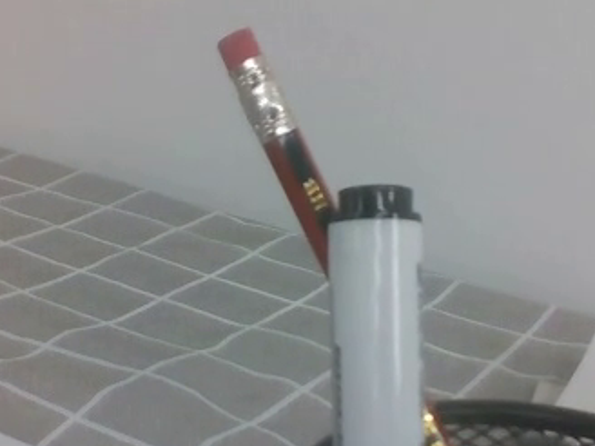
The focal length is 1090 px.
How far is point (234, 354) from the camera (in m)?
0.44
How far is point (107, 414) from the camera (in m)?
0.39
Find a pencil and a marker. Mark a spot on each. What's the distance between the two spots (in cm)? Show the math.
Pencil: at (276, 124), depth ~ 19.0 cm
Marker: at (376, 412), depth ~ 17.0 cm
Offset across the image ~ 5.1 cm
Depth offset = 19.0 - 17.0 = 2.0 cm
Distance = sqrt(offset across the image**2 + depth offset**2) = sqrt(5.1**2 + 2.0**2) = 5.5 cm
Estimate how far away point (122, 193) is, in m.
0.63
